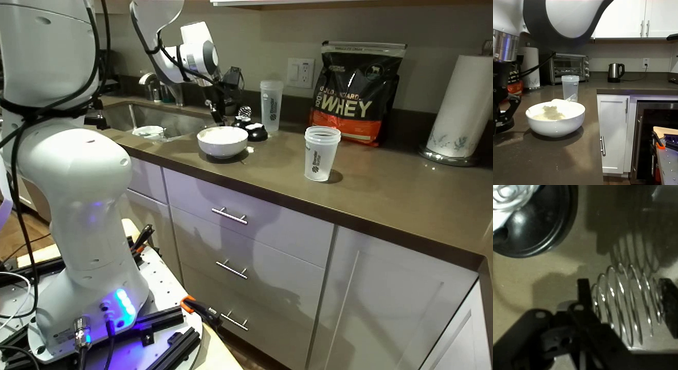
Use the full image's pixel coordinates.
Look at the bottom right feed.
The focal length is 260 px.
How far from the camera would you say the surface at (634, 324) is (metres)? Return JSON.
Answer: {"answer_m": 0.218}
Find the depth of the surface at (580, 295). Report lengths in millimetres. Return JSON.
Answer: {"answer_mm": 142}
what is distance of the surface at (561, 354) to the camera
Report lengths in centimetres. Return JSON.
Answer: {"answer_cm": 12.2}
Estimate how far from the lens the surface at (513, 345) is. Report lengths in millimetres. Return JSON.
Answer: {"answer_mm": 97}
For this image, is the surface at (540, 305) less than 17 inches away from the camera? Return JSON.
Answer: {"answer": true}
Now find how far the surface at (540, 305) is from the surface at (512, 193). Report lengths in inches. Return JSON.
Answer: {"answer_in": 4.2}
